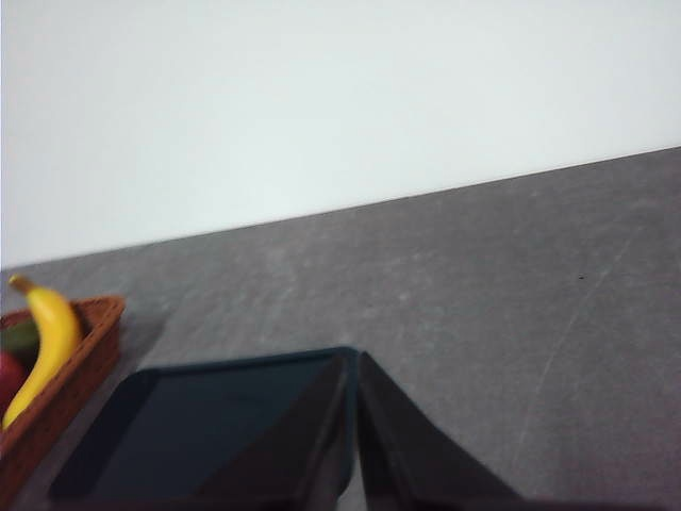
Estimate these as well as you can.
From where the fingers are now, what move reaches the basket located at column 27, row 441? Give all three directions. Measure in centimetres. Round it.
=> 28 left; 24 down; 23 forward
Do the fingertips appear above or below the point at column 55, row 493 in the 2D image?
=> above
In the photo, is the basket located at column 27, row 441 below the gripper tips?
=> yes
